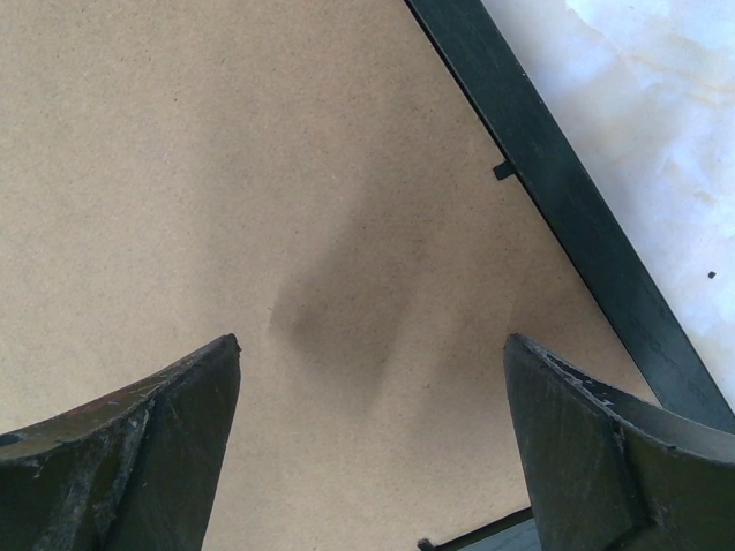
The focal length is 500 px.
What depth does the camera see pixel (267,152) at?
1: 46 mm 2: 105 mm 3: 70 mm 4: 158 mm
4
How far away from the viewer does pixel (684,504) sit?
1: 103 mm 2: 60 mm
2
Measured from the camera, is pixel (119,228) farther than pixel (417,172)?
1: Yes 2: No
1
What's the 3D distance pixel (684,504) to pixel (417,172)?
1: 26 mm 2: 226 mm 3: 110 mm 4: 53 mm
3
